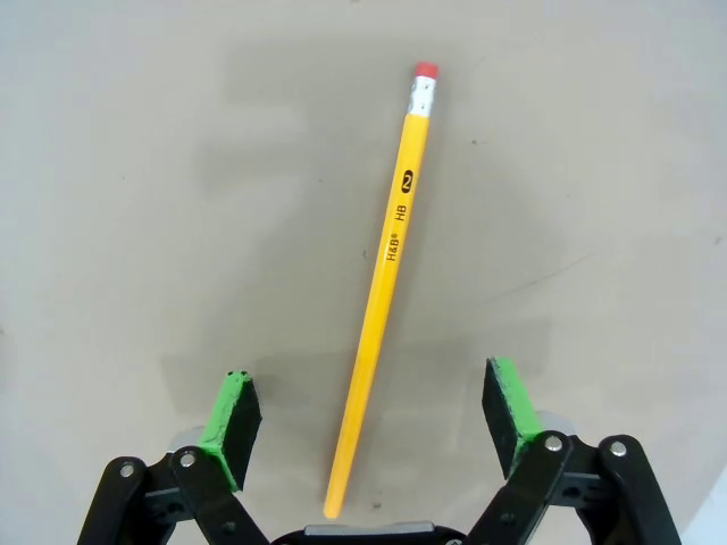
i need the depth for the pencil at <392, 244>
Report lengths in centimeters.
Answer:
Roughly 13.3 cm
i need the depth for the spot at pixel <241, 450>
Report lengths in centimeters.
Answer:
Roughly 11.2 cm
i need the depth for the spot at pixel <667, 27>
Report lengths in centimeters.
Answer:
Roughly 11.7 cm
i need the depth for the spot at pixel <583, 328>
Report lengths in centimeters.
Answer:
Roughly 15.9 cm
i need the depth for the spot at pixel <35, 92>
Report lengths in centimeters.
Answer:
Roughly 10.4 cm
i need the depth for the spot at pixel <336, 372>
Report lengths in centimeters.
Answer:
Roughly 15.2 cm
